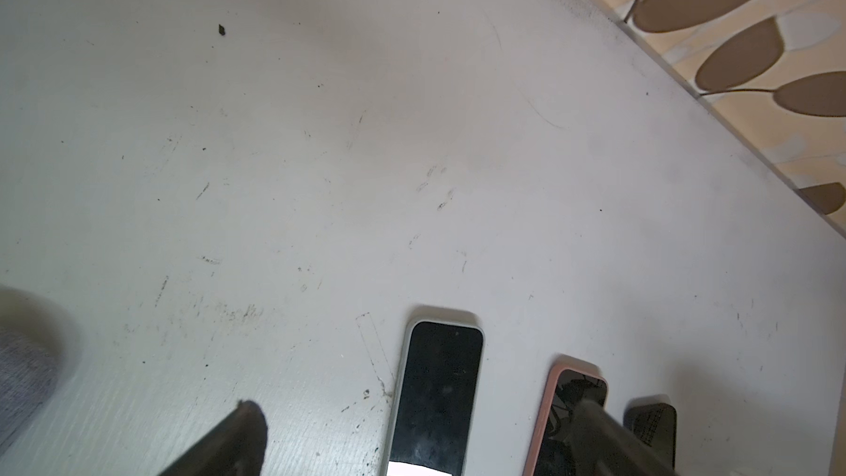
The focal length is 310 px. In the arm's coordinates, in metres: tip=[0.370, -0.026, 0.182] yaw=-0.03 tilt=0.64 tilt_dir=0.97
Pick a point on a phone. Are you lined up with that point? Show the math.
Phone: at (422, 467)
Going straight down, the gripper lands at: (336, 323)
Error right in the picture ≈ 0.072 m
Error up in the picture ≈ -0.117 m
Picture right, in the arm's axes = (cos(yaw), sin(yaw)) = (cos(-0.03), sin(-0.03)) = (1.000, -0.030)
Picture up, in the arm's axes = (-sin(yaw), cos(yaw)) = (0.030, 1.000)
Move = error right · picture right + error up · picture up = 0.072 · (1.000, -0.030) + (-0.117) · (0.030, 1.000) = (0.068, -0.119) m
Target = tip + move = (0.370, -0.026) + (0.068, -0.119) = (0.438, -0.145) m
Length of the move = √(0.068² + (-0.119)²) = 0.137 m
Lined up (within 0.02 m)? 0.137 ≥ 0.02, so no
